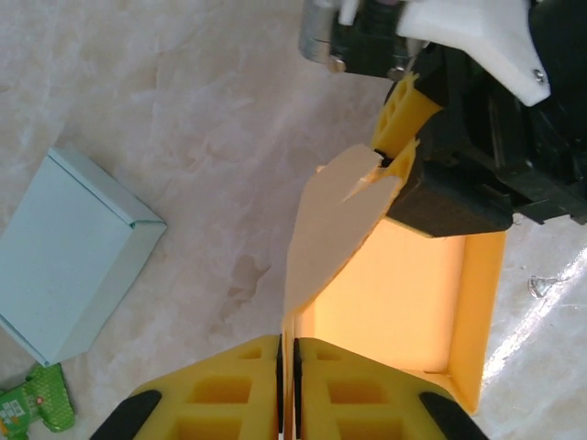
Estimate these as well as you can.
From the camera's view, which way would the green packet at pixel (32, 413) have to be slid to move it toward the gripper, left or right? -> Right.
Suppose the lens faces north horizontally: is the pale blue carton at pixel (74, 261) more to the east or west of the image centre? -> West.
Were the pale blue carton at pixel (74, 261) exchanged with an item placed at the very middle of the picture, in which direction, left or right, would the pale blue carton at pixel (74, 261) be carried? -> Right.
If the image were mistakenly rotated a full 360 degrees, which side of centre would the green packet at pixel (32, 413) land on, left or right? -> Left.
